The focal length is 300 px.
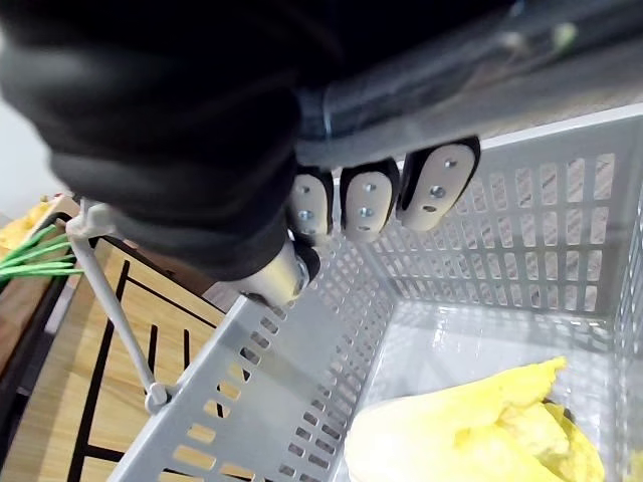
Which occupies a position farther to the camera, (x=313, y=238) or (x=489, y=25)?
(x=313, y=238)

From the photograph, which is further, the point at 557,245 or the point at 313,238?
the point at 557,245

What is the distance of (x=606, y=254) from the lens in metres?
0.215

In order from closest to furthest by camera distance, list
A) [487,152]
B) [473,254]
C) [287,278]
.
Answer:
1. [287,278]
2. [487,152]
3. [473,254]

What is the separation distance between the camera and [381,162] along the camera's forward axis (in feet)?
0.270

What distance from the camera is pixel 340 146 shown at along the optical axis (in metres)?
0.067

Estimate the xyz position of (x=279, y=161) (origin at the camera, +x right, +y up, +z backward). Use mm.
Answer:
(-7, 19, -63)

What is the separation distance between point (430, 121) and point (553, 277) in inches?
10.62

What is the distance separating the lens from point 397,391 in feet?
1.060

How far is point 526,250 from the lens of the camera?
245 millimetres

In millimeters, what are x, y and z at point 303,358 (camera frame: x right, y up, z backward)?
(-9, -94, -269)

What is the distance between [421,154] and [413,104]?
2.6 centimetres

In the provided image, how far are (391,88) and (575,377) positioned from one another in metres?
0.310

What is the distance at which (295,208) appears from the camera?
0.094m

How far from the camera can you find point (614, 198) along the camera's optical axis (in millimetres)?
183

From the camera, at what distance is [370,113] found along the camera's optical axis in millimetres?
60

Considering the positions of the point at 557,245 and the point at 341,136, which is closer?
the point at 341,136

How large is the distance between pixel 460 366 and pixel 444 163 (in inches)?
11.18

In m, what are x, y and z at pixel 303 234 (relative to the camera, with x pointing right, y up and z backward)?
(-0.003, 0.006, -0.105)

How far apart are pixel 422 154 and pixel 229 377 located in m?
0.192

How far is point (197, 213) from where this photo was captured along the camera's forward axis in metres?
0.061

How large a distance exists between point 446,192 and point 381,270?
273 millimetres

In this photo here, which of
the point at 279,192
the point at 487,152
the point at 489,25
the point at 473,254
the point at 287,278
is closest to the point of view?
the point at 489,25
